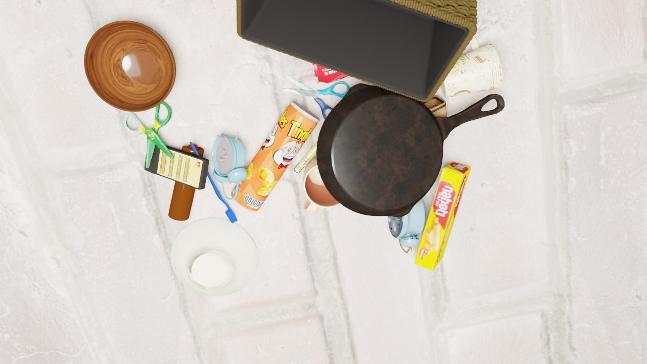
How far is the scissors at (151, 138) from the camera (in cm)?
84.2
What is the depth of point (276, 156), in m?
0.834
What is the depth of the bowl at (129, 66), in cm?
79.8
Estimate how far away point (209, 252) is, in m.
0.895
